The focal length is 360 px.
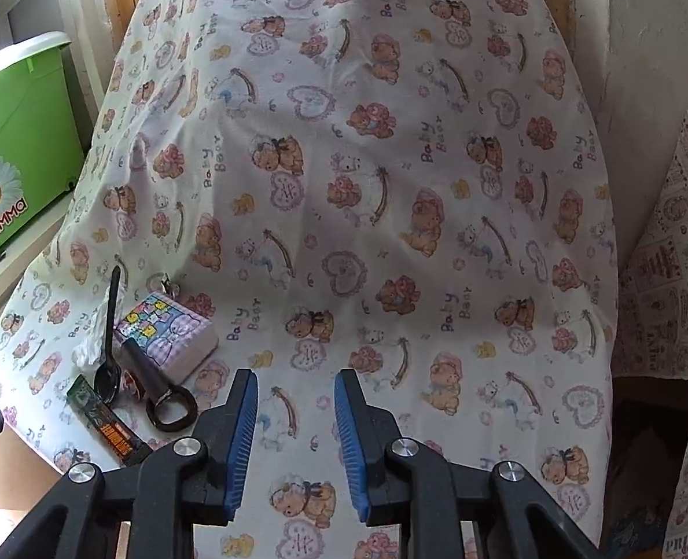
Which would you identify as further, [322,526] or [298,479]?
[298,479]

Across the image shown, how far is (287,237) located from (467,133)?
0.537 feet

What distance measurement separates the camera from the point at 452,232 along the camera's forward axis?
238 millimetres

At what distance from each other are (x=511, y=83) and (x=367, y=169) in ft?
0.556

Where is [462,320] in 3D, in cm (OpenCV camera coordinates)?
(9.3, 3.2, 26.7)

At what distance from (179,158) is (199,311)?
0.130 metres

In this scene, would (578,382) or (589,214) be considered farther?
(589,214)

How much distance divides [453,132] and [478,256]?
9.4 cm

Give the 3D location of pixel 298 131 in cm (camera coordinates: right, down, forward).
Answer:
(-2.8, -9.9, 22.1)

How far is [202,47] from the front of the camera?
235 millimetres

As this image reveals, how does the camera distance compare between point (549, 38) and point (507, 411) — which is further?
point (549, 38)

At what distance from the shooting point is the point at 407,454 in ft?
0.244

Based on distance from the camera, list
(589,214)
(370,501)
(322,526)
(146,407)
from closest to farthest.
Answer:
(370,501) < (322,526) < (146,407) < (589,214)

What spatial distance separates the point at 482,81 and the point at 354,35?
112 millimetres

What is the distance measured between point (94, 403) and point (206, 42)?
0.997 feet

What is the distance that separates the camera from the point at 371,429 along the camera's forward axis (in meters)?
0.085

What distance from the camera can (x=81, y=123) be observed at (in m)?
0.479

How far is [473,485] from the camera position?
6.7cm

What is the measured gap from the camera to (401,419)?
21.1 cm

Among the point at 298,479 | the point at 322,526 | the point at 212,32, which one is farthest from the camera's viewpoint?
the point at 212,32

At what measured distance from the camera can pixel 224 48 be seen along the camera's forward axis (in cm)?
22.8

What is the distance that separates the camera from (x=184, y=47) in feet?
0.875

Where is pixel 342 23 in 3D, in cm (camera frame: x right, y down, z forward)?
(0.6, -19.9, 22.5)
